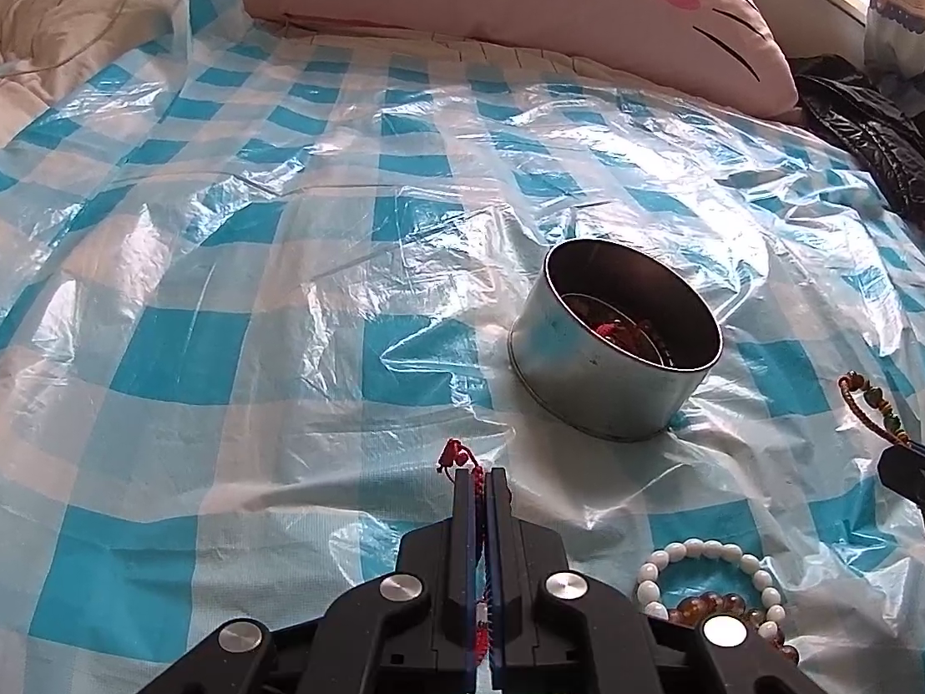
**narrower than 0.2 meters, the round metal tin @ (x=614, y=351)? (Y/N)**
Y

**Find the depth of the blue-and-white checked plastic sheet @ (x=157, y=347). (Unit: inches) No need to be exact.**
That's 8 inches.

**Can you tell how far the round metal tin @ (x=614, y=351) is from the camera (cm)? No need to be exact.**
Close to 20 centimeters.

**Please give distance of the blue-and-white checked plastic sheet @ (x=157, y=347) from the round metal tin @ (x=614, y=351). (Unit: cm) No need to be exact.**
Approximately 20 centimeters.

